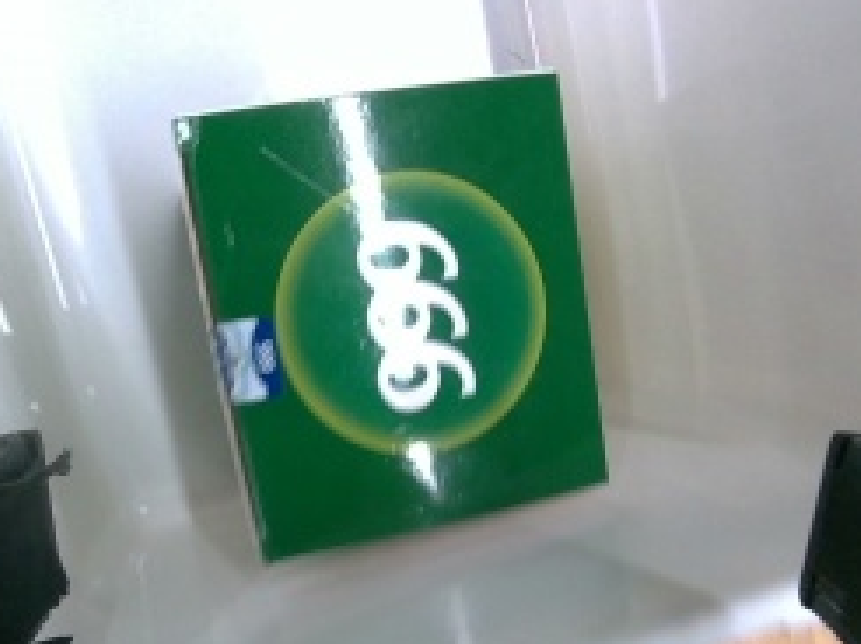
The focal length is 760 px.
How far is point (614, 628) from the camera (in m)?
0.257
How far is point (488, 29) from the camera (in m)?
0.225
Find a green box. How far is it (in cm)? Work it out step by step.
Position in the image: (379, 201)
Edge pixels: (365, 95), (436, 523)
Apparent span = √((436 − 365)² + (523 − 95)²) = 434 px
Actual span ≈ 8.6 cm
Depth = focal length × actual span / apparent span = 760 × 8.6 / 434 = 15.1 cm
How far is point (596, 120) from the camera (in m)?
0.235
